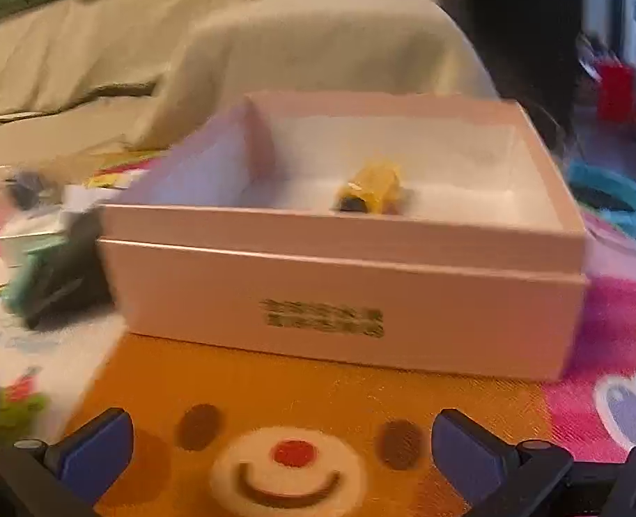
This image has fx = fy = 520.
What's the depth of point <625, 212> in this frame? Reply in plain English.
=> As far as I can tell, point <625, 212> is 1.331 meters from the camera.
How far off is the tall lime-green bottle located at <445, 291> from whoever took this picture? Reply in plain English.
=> I'd need a view that shows the tall lime-green bottle, and this one doesn't.
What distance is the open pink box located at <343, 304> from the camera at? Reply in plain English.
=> From the viewpoint of this photo, the open pink box located at <343, 304> is 0.202 meters away.
